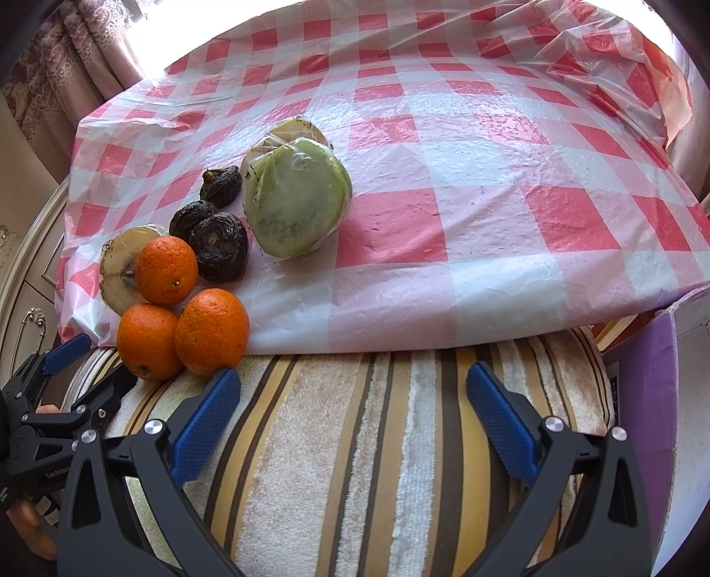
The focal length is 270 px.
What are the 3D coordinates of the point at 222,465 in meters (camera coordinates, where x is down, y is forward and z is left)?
(0.065, 0.079, 0.050)

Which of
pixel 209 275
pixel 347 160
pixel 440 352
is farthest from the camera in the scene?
pixel 347 160

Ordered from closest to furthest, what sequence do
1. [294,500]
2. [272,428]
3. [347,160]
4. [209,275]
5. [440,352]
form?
[294,500] → [272,428] → [440,352] → [209,275] → [347,160]

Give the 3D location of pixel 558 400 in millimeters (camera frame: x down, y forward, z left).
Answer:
(46, 85, -86)

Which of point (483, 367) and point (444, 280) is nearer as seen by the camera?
point (483, 367)

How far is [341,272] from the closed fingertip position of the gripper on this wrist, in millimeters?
47

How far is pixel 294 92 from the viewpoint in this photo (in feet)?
1.058

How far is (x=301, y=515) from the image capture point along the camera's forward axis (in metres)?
0.064

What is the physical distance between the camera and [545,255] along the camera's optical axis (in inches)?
4.49

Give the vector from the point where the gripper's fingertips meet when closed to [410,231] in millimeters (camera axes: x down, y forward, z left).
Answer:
(-68, 11, -29)

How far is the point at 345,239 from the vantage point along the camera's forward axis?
0.147 m

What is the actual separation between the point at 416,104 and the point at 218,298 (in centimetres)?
24.8

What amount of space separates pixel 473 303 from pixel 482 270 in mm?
19

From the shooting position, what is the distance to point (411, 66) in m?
0.304

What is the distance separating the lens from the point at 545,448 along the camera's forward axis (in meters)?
0.055

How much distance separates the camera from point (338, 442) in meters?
0.084

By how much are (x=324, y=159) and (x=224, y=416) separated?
0.122 m

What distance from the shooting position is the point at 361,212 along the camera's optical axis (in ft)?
0.506

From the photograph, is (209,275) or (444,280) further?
(209,275)

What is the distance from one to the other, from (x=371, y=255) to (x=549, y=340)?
0.328 ft

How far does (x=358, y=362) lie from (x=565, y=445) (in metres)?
0.087

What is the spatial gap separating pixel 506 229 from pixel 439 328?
68mm

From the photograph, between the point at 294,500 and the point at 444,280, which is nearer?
the point at 294,500

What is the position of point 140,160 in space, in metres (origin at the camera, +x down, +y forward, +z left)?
(-0.222, 0.317, 0.361)

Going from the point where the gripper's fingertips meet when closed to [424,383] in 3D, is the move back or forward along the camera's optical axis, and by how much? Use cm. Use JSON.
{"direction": "back", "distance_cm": 2.8}

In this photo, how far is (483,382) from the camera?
88mm

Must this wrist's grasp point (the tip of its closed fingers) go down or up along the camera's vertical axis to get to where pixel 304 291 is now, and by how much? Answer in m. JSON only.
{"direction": "up", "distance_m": 0.037}
